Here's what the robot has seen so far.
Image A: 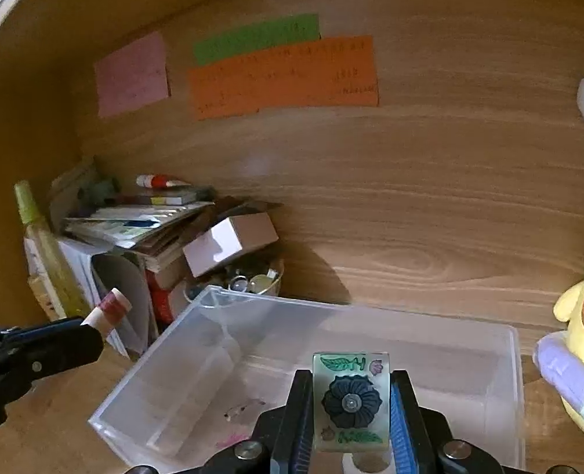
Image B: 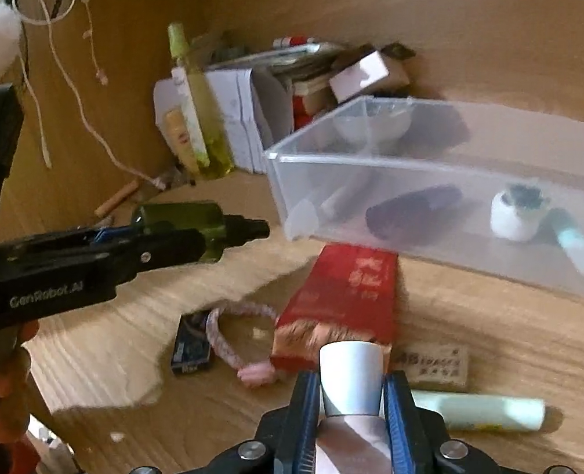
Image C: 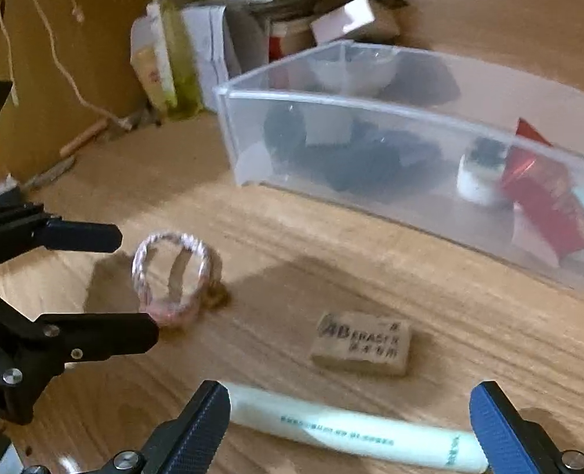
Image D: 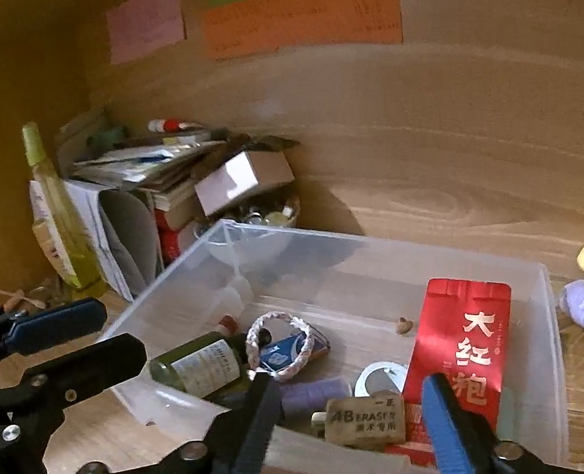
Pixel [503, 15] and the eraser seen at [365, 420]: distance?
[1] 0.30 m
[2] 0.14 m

1

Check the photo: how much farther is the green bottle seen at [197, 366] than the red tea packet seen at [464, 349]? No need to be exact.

0.03 m

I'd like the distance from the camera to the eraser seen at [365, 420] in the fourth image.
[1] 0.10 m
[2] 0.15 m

2

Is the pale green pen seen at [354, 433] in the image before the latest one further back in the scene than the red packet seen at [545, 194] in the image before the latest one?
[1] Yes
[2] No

2

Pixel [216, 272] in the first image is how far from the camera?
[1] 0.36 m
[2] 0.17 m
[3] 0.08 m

1

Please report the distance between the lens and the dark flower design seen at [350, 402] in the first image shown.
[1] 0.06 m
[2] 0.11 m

2

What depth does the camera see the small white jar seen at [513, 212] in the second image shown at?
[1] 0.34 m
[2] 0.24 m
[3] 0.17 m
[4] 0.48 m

3

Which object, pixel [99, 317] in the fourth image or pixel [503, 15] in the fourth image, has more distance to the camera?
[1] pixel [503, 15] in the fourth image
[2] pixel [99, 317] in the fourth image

1

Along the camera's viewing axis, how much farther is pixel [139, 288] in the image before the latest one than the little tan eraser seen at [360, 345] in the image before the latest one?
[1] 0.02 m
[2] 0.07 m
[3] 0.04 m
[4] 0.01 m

3

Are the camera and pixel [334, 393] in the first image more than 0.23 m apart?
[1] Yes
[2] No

2

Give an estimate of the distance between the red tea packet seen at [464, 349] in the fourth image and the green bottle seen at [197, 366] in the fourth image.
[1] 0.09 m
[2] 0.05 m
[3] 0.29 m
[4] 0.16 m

4

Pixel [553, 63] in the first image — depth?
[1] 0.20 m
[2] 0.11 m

1

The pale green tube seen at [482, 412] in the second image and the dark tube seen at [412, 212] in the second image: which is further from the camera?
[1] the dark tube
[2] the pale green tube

1

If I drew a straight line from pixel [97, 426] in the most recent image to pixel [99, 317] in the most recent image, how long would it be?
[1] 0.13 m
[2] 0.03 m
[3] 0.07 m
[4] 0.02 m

1

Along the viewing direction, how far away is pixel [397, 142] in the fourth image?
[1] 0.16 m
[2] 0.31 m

2

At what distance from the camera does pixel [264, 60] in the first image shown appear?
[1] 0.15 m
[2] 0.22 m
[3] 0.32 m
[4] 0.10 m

3

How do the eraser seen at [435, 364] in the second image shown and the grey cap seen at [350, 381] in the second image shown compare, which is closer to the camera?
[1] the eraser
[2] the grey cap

2

